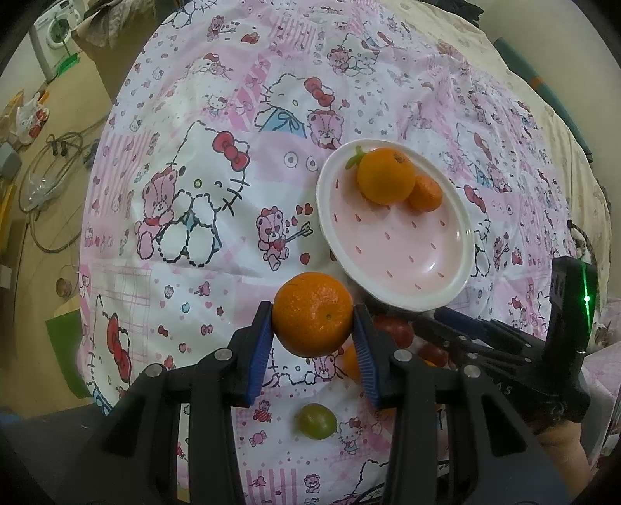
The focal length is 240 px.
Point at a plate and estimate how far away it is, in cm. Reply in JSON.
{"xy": [459, 248], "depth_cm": 24.3}
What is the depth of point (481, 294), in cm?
23.8
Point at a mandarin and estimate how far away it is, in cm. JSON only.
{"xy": [312, 314], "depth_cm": 10.3}
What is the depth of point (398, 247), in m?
0.242
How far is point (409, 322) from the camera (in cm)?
21.5
